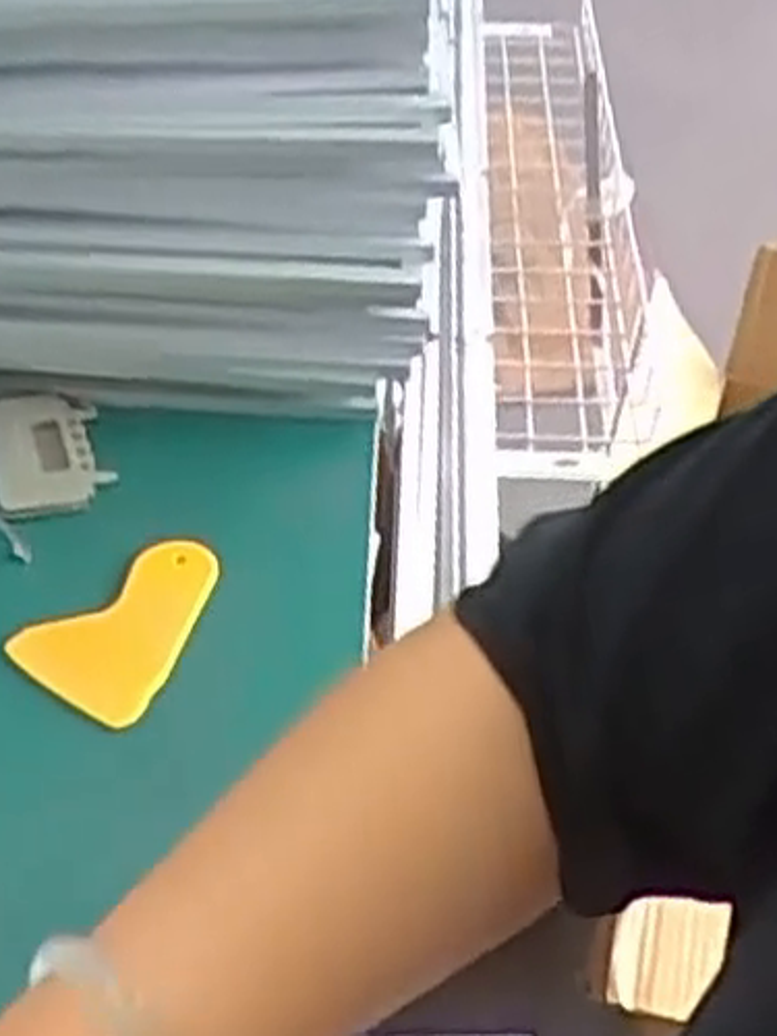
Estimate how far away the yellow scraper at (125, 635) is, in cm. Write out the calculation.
Opposite edges: (197, 540), (78, 712)
Real size ≈ 9.1 cm
Size in pixels = sqrt((197 - 78)^2 + (712 - 540)^2) = 209 px
Focal length ≈ 1470 px
Distance from the camera = focal length * real size / size in pixels = 1470 * 9.1 / 209 = 64.0 cm
